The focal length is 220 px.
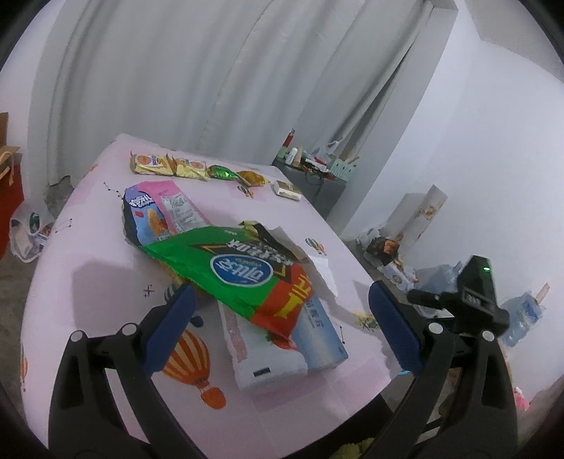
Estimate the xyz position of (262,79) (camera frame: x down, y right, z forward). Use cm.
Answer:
(-73.4, -10.8, 91.7)

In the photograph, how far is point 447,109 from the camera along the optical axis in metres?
1.272

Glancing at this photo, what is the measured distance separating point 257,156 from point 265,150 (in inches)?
2.37

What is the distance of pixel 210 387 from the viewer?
0.501ft

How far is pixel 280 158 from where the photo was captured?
1.272m

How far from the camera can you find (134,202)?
0.821 ft

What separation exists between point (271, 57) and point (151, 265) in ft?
3.574

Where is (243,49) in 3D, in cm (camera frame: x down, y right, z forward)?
(-85.6, -19.5, 78.7)

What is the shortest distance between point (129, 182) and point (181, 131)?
0.741m

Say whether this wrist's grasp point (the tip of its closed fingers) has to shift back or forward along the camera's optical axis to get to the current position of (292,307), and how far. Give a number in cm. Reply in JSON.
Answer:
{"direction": "forward", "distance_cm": 4.4}

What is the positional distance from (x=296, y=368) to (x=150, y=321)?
0.424 feet

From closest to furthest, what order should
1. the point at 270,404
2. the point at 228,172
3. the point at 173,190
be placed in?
the point at 270,404, the point at 173,190, the point at 228,172

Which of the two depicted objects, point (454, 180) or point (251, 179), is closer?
point (251, 179)

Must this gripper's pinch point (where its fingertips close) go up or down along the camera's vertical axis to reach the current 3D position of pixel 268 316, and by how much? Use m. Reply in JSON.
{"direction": "down", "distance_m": 0.040}

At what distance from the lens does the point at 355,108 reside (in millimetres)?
1442

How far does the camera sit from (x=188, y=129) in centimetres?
94.7

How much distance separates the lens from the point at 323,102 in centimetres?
128.6

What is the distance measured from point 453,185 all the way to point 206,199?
73.81 inches

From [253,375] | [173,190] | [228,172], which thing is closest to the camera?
[253,375]

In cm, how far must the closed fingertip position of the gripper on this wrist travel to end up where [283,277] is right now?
6.5

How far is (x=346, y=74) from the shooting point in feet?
3.857

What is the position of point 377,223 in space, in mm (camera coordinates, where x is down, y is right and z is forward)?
(-14, 869, 1866)

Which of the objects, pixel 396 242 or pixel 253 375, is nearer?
pixel 253 375

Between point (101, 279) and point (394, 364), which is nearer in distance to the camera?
point (101, 279)

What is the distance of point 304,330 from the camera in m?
0.226

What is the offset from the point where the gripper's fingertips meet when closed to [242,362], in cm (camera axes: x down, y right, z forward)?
(7.9, -3.3, 2.0)

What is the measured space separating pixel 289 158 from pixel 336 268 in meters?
0.964
